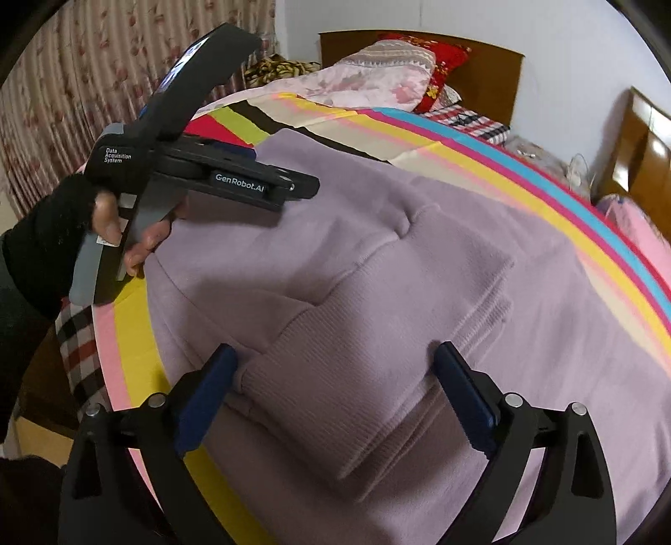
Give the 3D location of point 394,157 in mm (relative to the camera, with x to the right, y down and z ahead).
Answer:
(70, -150, 288)

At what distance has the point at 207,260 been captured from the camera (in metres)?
0.16

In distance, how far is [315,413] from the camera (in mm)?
96

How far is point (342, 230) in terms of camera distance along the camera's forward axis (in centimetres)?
16.2

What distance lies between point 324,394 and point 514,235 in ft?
0.64

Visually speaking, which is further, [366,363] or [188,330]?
[188,330]

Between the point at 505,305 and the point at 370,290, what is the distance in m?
0.08

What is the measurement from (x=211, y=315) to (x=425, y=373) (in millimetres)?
116

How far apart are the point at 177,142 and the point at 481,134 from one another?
1170 millimetres

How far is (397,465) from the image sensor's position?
3.74 inches

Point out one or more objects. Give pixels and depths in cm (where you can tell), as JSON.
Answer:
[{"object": "striped sheet", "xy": [545, 201], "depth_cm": 25.0}, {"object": "pants", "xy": [419, 273], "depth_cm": 13.6}, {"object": "curtain", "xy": [84, 84]}]

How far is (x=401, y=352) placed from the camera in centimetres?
11.1

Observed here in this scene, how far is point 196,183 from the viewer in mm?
120

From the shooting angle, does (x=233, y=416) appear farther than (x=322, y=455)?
Yes

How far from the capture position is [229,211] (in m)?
0.18

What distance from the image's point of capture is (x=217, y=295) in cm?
14.0

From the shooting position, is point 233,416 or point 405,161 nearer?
point 233,416

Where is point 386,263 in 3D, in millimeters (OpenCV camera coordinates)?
(27, -8, 138)
